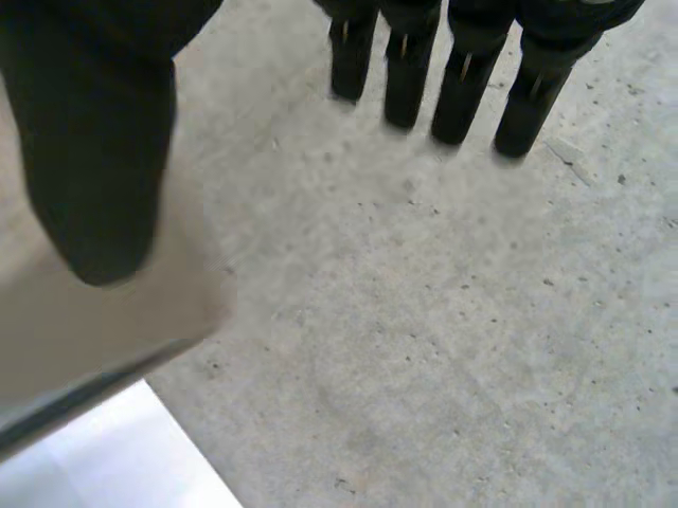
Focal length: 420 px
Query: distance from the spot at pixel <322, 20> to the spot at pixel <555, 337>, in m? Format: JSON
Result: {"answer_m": 0.491}
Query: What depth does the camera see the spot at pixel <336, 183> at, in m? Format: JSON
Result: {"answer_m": 0.522}
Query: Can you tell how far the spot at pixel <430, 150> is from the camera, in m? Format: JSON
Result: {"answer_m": 0.516}
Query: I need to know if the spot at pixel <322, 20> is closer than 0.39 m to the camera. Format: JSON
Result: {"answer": false}
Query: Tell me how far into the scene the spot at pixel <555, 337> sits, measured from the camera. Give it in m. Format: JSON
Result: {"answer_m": 0.483}
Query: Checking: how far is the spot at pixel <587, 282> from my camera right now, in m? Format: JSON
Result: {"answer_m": 0.486}
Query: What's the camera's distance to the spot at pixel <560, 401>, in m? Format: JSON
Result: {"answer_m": 0.475}
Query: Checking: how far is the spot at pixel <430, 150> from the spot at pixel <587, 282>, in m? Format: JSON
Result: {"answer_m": 0.242}
